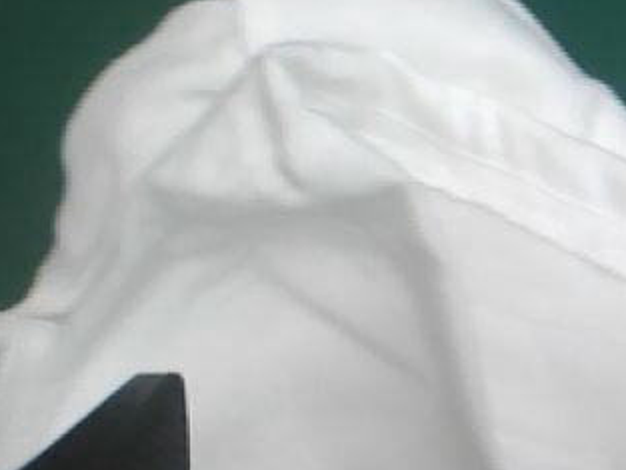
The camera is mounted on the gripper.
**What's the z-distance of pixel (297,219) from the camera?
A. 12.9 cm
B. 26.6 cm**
B

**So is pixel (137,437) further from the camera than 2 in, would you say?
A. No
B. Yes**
B

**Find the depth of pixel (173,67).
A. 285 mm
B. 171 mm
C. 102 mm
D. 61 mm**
A

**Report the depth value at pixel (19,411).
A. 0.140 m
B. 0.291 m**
B

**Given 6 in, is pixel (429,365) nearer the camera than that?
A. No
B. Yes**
A

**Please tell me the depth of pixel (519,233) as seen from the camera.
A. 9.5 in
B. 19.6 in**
A

